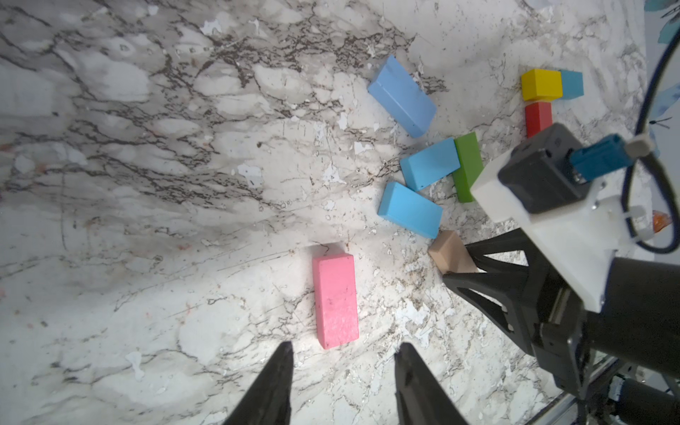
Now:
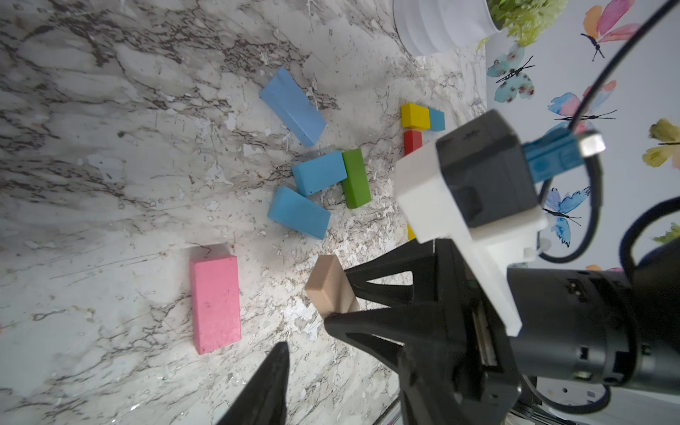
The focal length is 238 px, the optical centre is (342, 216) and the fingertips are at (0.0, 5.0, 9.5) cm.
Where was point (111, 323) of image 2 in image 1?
[256, 312]
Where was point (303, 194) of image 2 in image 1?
[414, 189]
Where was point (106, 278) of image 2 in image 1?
[252, 272]
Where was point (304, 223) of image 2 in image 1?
[414, 220]
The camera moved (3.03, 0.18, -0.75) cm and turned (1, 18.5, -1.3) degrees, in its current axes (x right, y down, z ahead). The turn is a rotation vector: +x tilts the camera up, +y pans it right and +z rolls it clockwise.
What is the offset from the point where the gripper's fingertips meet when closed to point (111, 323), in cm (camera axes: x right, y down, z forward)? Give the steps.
Match in image 1: (256, 312)
Lens distortion: small
Corrected for the turn = (256, 312) rotated by (-1, -18.5, 1.3) degrees = (149, 334)
Shift in x = 149 - 111 = 38 px
Pixels from centre = 149 - 342 = -193 px
Depth = (focal length · move right - pixels from centre · move ahead) / shift = (238 · 3.03 - (-193) · (-0.75)) / 38 = (721.14 - 144.75) / 38 = 576.39 / 38 = 15.2 cm
Right of the camera ≈ -14.9 cm
Down from the camera ≈ 6.4 cm
Offset = (right, down, depth) - fingertips = (-14.9, 6.4, 15.2) - (0.0, 5.0, 9.5) = (-14.9, 1.4, 5.7) cm
Would closing now pinch that exact spot? no
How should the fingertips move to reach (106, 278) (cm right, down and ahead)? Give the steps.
Match in image 1: (252, 272)
Lens distortion: small
Corrected for the turn = (252, 272) rotated by (-1, -18.5, 1.3) degrees = (145, 285)
Shift in x = 145 - 106 = 39 px
Pixels from centre = 145 - 342 = -197 px
Depth = (focal length · move right - pixels from centre · move ahead) / shift = (238 · 3.03 - (-197) · (-0.75)) / 39 = (721.14 - 147.75) / 39 = 573.39 / 39 = 14.7 cm
Right of the camera ≈ -14.6 cm
Down from the camera ≈ 3.6 cm
Offset = (right, down, depth) - fingertips = (-14.6, 3.6, 14.7) - (0.0, 5.0, 9.5) = (-14.6, -1.4, 5.2) cm
Would closing now pinch that exact spot? no
